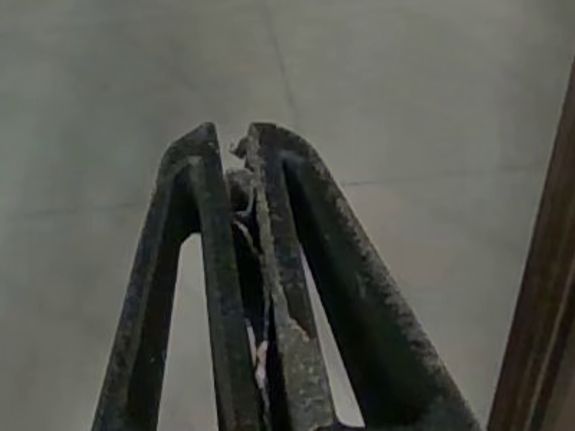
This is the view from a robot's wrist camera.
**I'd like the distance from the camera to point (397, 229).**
It's 156.7 cm away.

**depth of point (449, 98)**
Its depth is about 180.1 cm.

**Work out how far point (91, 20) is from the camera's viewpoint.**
196.0 cm, roughly.

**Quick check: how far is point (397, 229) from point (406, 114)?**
Roughly 29.2 cm.

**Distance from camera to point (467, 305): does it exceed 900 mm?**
Yes

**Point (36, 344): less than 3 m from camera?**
Yes

